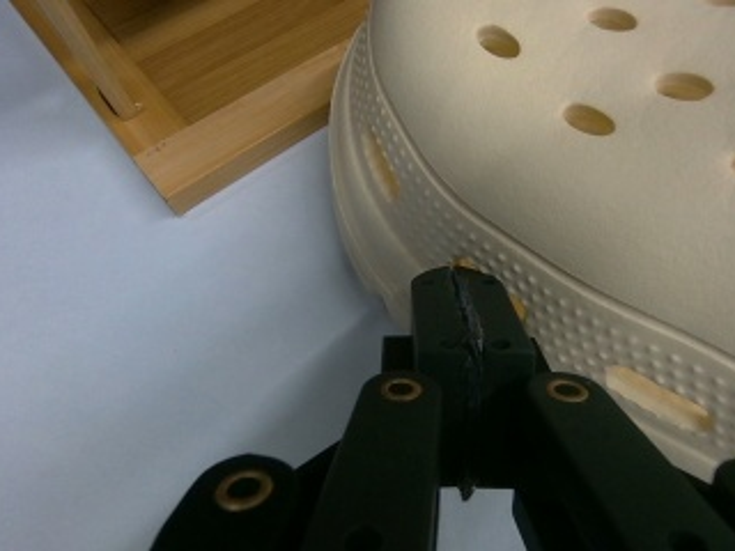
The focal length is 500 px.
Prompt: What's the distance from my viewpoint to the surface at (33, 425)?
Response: It's roughly 0.136 m from the lens.

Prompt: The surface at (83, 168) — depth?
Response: It's about 0.170 m away.

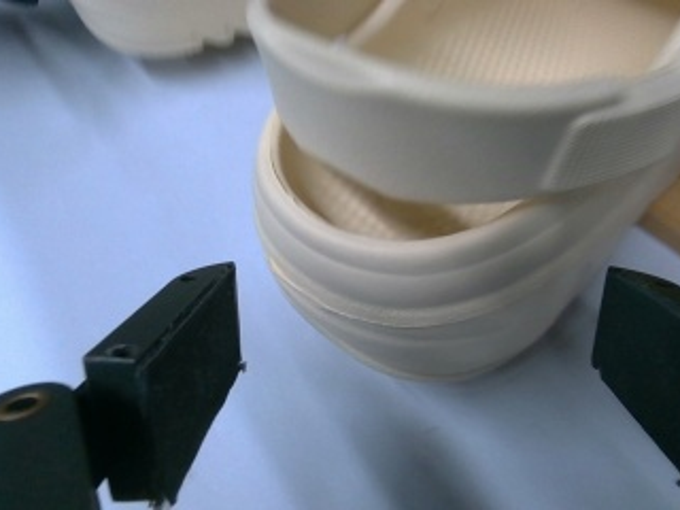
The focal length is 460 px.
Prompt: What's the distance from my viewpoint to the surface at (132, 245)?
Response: It's roughly 0.195 m from the lens.

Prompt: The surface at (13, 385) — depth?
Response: It's about 0.172 m away.

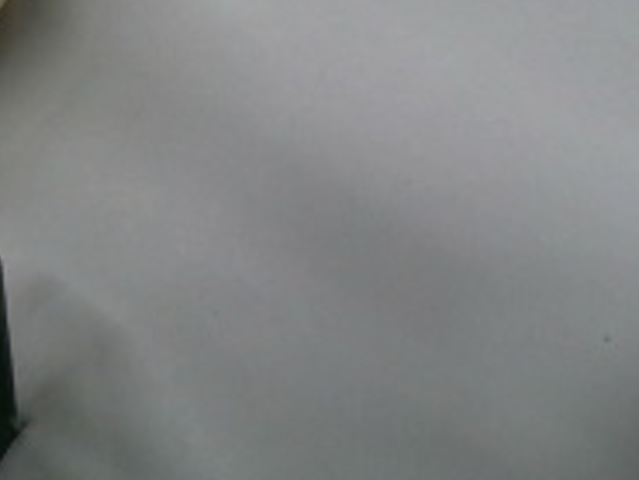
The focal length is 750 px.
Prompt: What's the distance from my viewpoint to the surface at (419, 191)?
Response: It's roughly 0.119 m from the lens.

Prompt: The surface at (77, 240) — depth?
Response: It's about 0.115 m away.

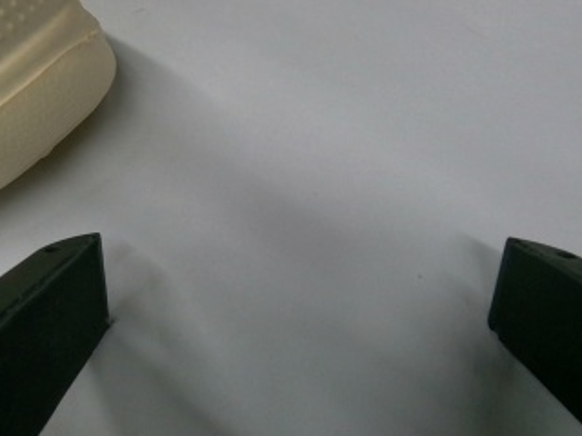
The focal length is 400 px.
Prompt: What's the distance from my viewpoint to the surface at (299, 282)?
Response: It's roughly 0.108 m from the lens.

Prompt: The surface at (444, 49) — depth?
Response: It's about 0.148 m away.

